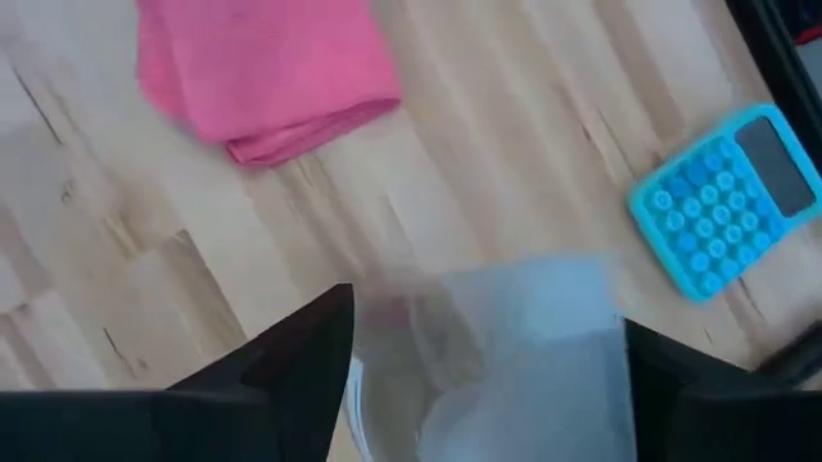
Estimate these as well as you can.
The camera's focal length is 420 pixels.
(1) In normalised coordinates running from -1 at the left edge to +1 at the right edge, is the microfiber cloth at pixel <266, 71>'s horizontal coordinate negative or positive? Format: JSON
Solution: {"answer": "negative"}
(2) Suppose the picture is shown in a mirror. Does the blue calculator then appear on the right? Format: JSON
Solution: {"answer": "no"}
